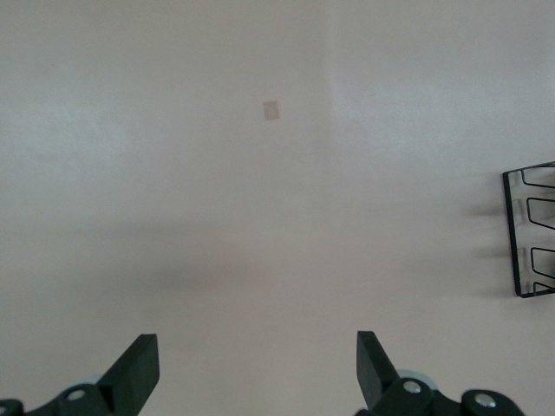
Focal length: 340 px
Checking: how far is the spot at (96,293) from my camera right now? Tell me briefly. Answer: That's 23.5 inches.
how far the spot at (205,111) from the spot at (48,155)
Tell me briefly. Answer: It comes to 11.0 inches.
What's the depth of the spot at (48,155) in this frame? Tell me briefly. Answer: Roughly 22.3 inches from the viewpoint.
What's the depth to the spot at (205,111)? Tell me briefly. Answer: 21.9 inches from the camera.
